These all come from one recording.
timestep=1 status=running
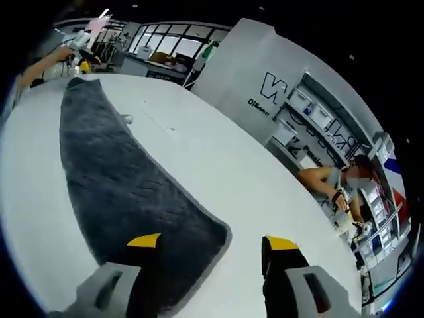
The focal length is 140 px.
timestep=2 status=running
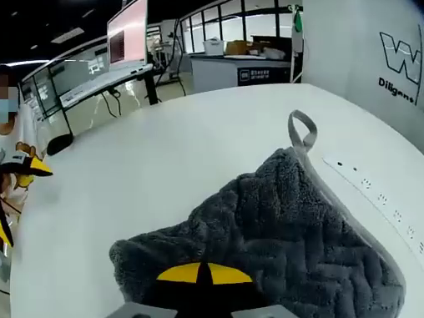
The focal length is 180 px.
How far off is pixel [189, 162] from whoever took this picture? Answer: Approximately 27 cm.
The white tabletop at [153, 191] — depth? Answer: Approximately 23 cm.
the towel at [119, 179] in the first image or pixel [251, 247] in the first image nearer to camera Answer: The towel at [119, 179] in the first image.
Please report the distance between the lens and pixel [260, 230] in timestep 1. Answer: Approximately 27 cm.
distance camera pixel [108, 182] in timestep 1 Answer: Approximately 16 cm.
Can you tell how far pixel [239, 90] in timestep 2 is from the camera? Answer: Approximately 59 cm.
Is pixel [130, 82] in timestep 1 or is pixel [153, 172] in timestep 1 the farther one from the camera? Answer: Pixel [130, 82] in timestep 1.
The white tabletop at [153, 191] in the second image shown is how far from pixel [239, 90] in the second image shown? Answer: Approximately 50 cm.
